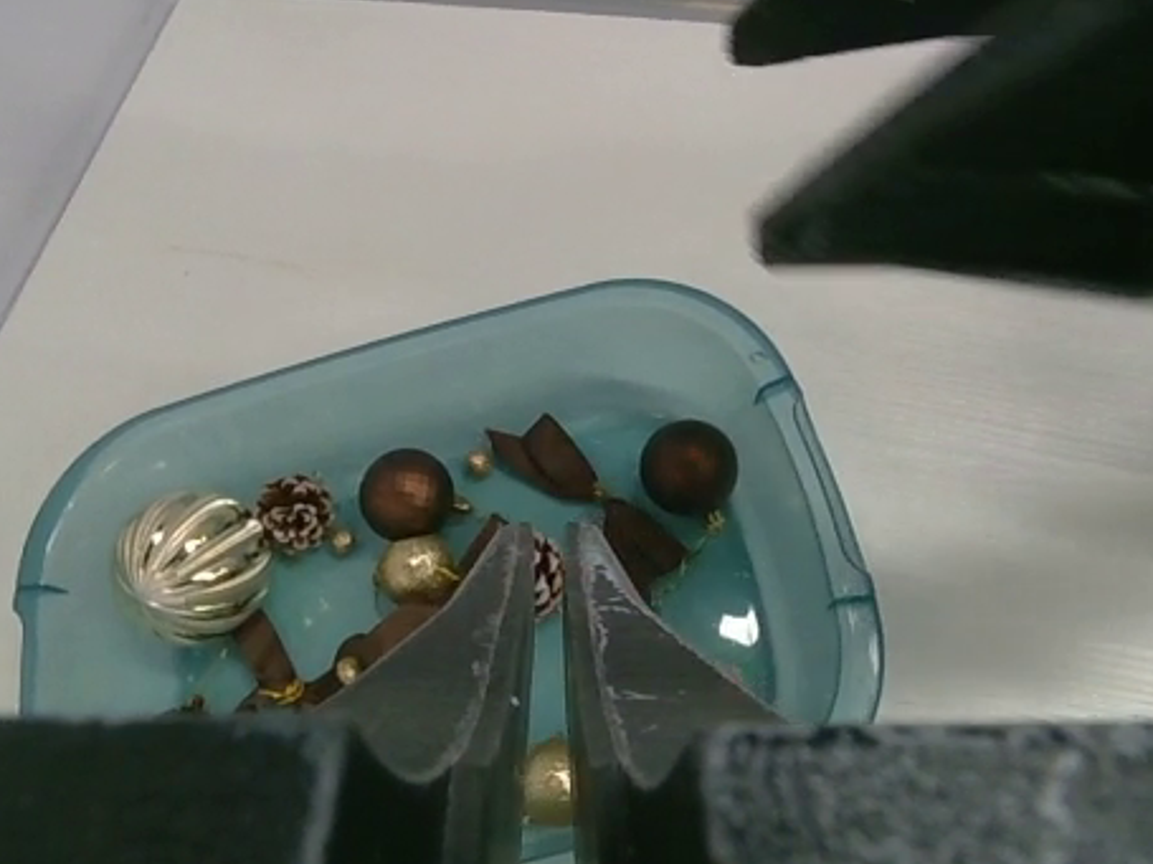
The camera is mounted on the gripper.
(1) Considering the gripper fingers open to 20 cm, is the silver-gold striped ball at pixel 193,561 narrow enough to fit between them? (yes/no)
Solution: yes
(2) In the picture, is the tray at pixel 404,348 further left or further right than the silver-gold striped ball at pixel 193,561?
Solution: right
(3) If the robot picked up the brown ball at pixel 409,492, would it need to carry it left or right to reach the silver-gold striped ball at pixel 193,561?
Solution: left
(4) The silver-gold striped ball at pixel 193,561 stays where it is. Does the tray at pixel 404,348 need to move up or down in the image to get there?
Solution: down
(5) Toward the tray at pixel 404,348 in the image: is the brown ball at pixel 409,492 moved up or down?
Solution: up
